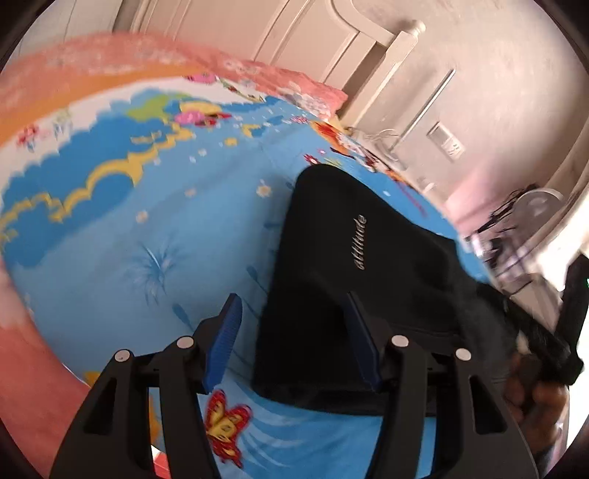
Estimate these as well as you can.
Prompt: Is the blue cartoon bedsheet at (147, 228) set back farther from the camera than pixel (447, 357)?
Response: Yes

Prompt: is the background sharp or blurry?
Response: a bit blurry

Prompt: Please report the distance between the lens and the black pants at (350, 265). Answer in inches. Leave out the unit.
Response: 7.2

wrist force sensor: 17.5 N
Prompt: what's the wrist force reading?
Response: 17.5 N

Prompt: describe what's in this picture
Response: A dark folded garment lies on a bed with a colourful blue printed sheet, with black gripper fingers in the foreground and a white wall behind.

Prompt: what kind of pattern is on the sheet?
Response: colourful cartoon print with a butterfly

